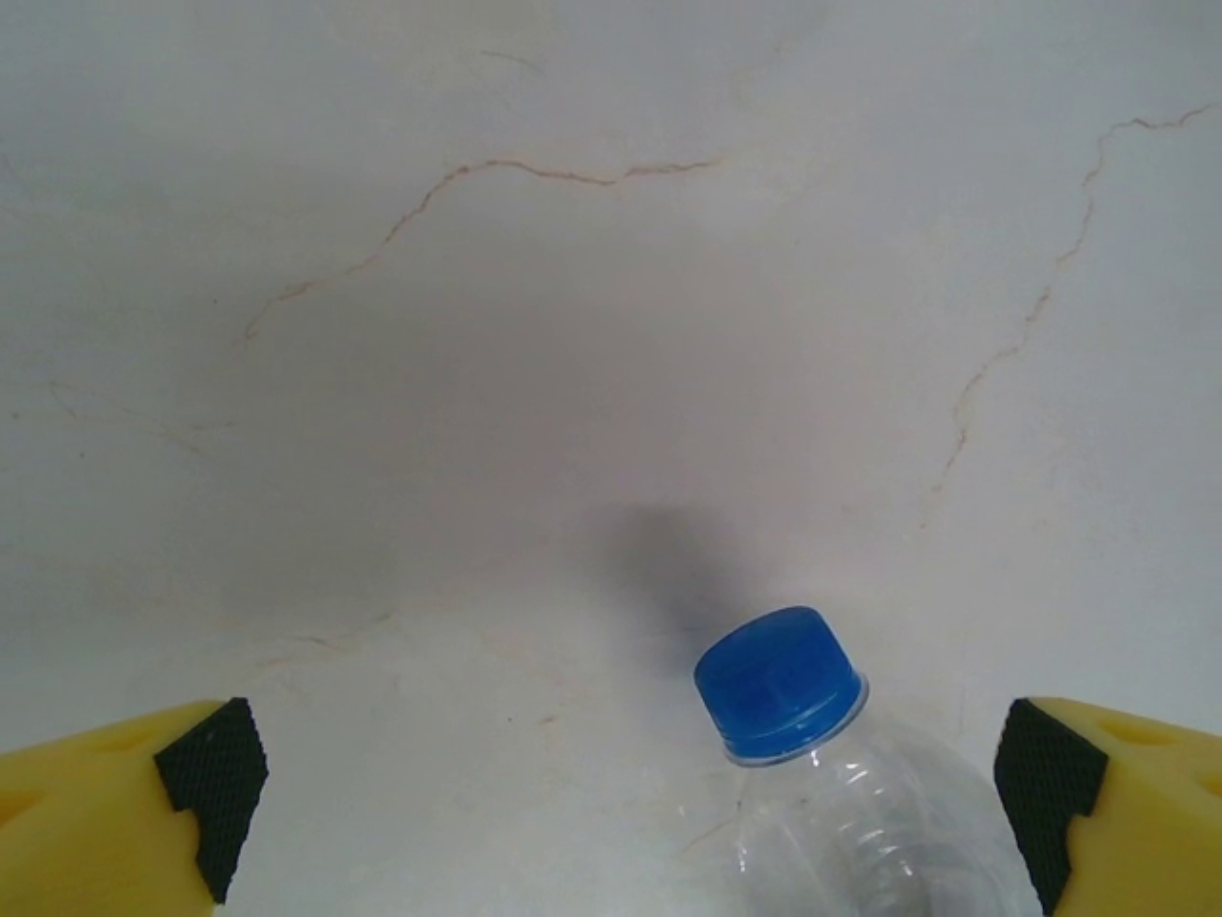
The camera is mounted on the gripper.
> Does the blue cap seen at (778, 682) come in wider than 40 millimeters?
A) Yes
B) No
B
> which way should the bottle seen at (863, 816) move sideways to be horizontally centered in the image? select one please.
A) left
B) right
A
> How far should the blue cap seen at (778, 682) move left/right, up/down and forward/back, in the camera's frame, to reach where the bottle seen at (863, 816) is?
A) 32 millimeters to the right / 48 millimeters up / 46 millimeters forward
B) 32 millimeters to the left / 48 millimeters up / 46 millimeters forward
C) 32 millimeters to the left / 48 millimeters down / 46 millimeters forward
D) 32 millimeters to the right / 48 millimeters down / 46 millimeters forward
D
